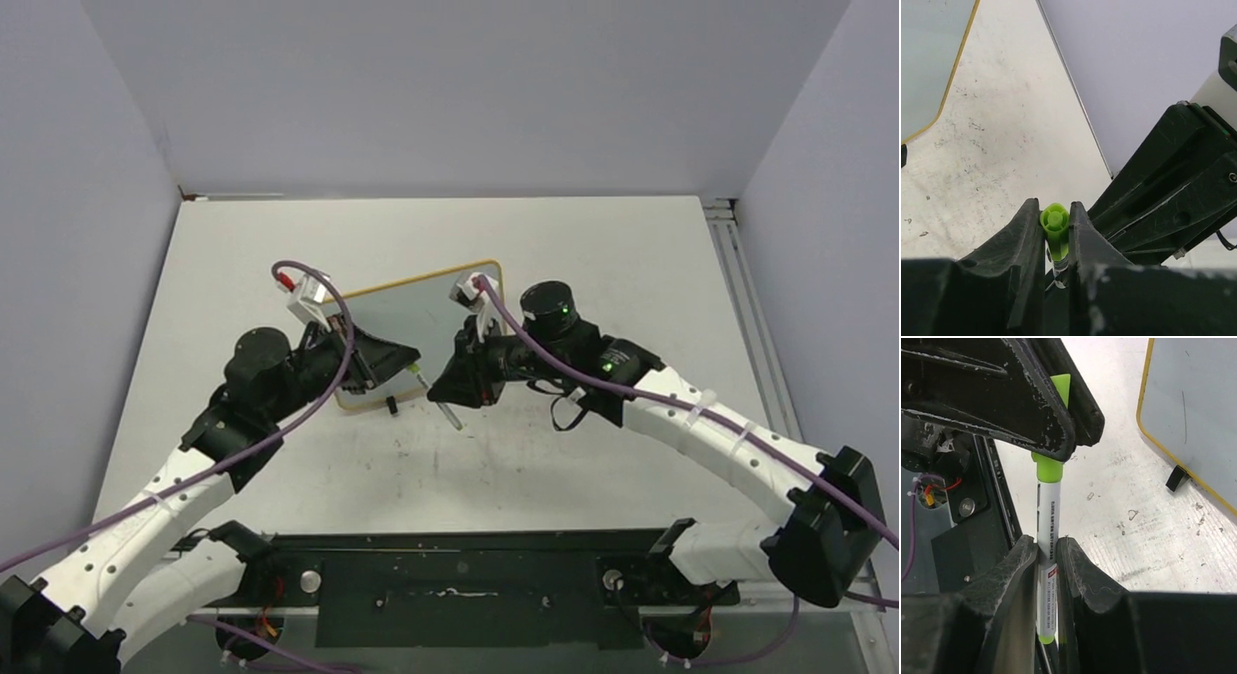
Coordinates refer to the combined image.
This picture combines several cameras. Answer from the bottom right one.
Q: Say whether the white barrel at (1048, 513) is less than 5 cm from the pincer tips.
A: yes
